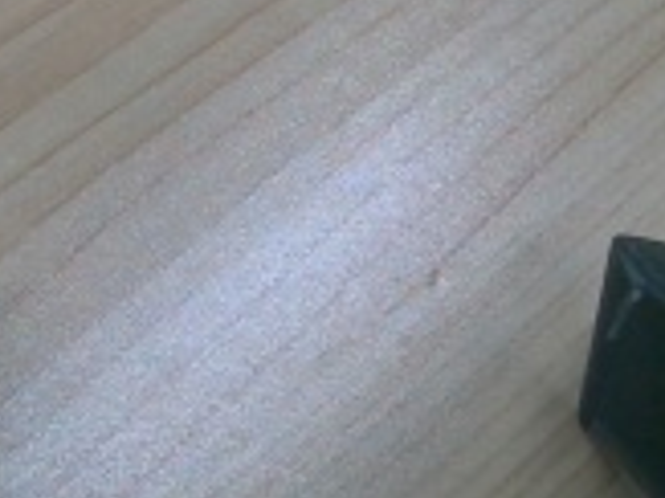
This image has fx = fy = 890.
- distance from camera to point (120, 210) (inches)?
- The camera is 4.5 in from point (120, 210).
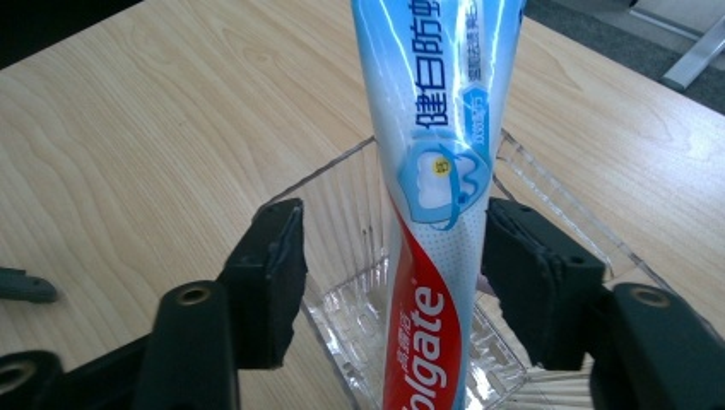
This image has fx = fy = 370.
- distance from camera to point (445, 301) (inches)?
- The camera is 4.5 in from point (445, 301).
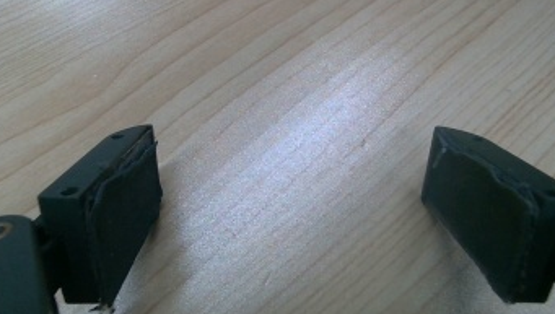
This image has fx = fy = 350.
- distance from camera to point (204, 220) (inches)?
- The camera is 4.0 in from point (204, 220).
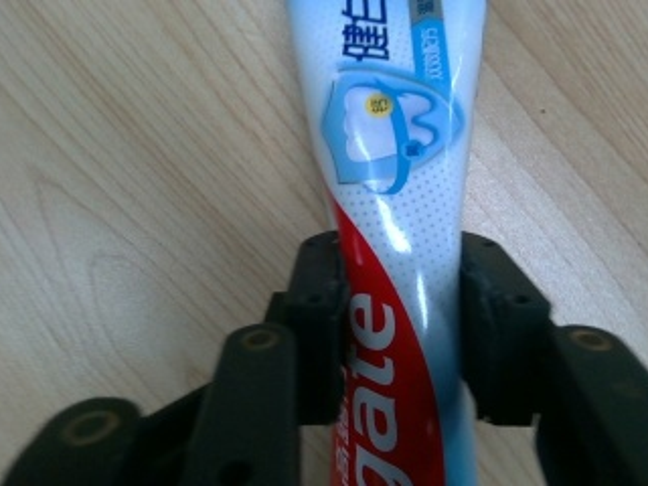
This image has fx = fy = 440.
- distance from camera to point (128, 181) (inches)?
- The camera is 5.2 in from point (128, 181).
